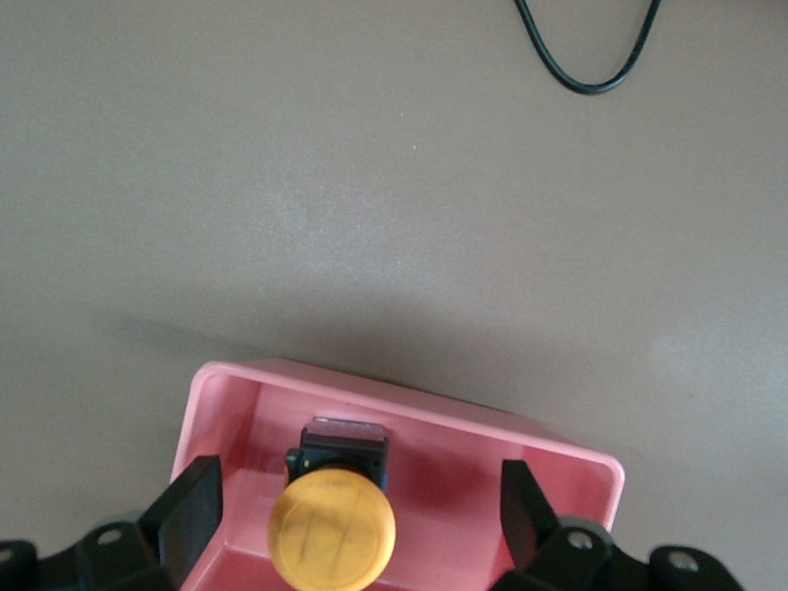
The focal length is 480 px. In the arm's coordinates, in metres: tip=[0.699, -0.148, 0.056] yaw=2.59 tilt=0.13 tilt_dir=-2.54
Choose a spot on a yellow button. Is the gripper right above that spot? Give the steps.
Yellow button: at (333, 530)
Where the gripper would land: (365, 470)
Error right in the picture ≈ -0.009 m
Error up in the picture ≈ -0.009 m
Picture right, in the arm's axes = (cos(yaw), sin(yaw)) = (cos(2.59), sin(2.59)) = (-0.852, 0.524)
Picture up, in the arm's axes = (-sin(yaw), cos(yaw)) = (-0.524, -0.852)
Move = error right · picture right + error up · picture up = -0.009 · (-0.852, 0.524) + (-0.009) · (-0.524, -0.852) = (0.012, 0.003) m
Goal = tip + move = (0.699, -0.148) + (0.012, 0.003) = (0.711, -0.145) m
Distance to move = √(0.012² + 0.003²) = 0.012 m
Lined up (within 0.02 m)? 0.012 < 0.02, so yes
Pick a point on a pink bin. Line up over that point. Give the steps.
Pink bin: at (248, 411)
Where the gripper would land: (365, 470)
Error right in the picture ≈ -0.051 m
Error up in the picture ≈ 0.011 m
Picture right, in the arm's axes = (cos(yaw), sin(yaw)) = (cos(2.59), sin(2.59)) = (-0.852, 0.524)
Picture up, in the arm's axes = (-sin(yaw), cos(yaw)) = (-0.524, -0.852)
Move = error right · picture right + error up · picture up = -0.051 · (-0.852, 0.524) + 0.011 · (-0.524, -0.852) = (0.038, -0.036) m
Goal = tip + move = (0.699, -0.148) + (0.038, -0.036) = (0.737, -0.184) m
Distance to move = √(0.038² + (-0.036)²) = 0.052 m
Lined up before the move (within 0.02 m)? 0.052 ≥ 0.02, so no
